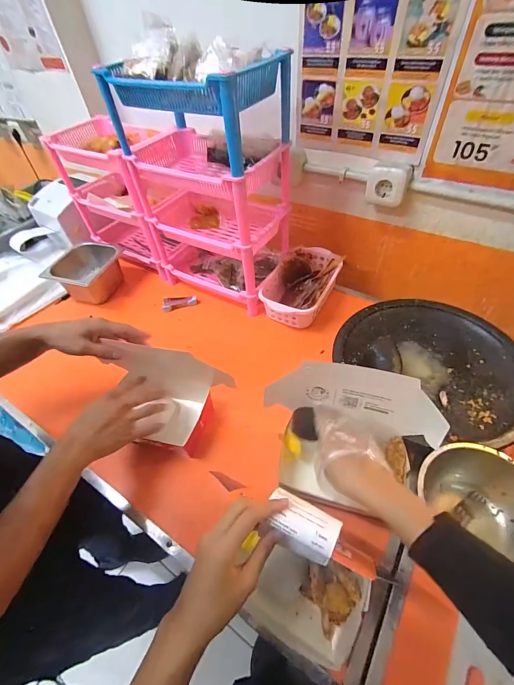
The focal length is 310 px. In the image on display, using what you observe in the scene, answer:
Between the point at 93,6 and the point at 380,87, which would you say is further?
the point at 93,6

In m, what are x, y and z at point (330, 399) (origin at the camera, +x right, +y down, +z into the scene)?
(0.120, 0.093, 0.502)

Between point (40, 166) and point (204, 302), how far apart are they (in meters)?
1.123

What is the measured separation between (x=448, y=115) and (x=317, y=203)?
0.330m

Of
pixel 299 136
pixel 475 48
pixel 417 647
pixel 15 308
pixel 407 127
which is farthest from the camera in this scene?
pixel 15 308

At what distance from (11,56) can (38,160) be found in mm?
485

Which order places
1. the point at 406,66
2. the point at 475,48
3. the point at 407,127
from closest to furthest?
the point at 475,48 < the point at 406,66 < the point at 407,127

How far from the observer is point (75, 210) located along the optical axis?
911mm

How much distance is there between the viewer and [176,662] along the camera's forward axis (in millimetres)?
271

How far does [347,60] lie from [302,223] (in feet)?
1.182

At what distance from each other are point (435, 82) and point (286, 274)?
17.28 inches

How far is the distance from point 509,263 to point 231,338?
0.637 metres

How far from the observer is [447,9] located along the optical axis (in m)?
0.476

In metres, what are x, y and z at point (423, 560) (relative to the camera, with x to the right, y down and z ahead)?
(0.170, 0.222, 0.315)

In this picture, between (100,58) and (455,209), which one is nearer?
(455,209)

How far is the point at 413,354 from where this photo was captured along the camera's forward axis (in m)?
0.642

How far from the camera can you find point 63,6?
0.748 meters

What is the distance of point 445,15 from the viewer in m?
0.481

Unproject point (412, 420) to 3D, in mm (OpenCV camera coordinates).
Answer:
(236, 119, 470)

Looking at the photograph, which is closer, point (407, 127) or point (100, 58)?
point (407, 127)

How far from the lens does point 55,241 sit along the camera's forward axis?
1.017m

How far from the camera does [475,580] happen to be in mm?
293

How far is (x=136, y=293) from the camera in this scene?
871mm
